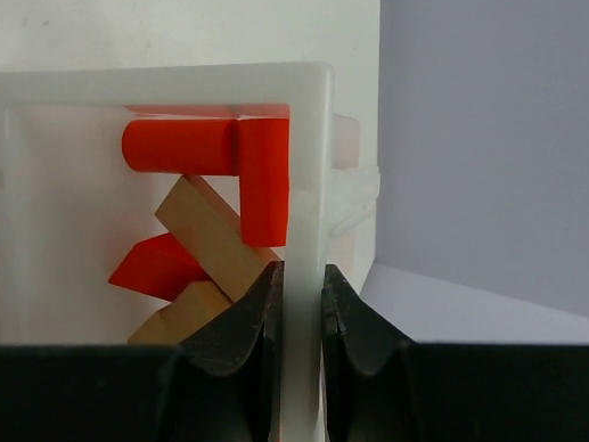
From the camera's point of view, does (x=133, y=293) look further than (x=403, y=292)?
No

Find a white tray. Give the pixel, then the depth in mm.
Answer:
[307, 144], 114 mm

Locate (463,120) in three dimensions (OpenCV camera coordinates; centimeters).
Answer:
(23.3, -13.9, 61.2)

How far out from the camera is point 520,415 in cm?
3.0

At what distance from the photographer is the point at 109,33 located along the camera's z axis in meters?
0.185

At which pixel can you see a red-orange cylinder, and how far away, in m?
[180, 146], 0.180 m

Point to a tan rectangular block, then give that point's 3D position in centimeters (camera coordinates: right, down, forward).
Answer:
[214, 237], at (-3.3, 0.7, 18.9)

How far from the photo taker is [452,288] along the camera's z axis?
0.823m

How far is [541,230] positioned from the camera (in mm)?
668

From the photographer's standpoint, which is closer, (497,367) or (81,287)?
(497,367)

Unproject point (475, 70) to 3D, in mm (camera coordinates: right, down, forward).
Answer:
(230, -192, 560)

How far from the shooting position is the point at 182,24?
22.4 centimetres

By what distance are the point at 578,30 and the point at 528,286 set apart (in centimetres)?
42.7

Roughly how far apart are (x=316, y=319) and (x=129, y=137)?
0.418ft

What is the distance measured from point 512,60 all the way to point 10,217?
556mm

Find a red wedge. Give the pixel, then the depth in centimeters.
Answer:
(154, 264), 20.8 centimeters

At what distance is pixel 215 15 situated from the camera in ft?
0.808

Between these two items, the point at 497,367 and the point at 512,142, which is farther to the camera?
the point at 512,142

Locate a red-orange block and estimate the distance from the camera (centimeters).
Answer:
(264, 180), 16.8 centimeters

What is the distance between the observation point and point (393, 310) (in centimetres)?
80.4

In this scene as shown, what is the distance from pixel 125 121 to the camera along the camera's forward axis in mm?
201

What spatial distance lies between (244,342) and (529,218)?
0.685 m
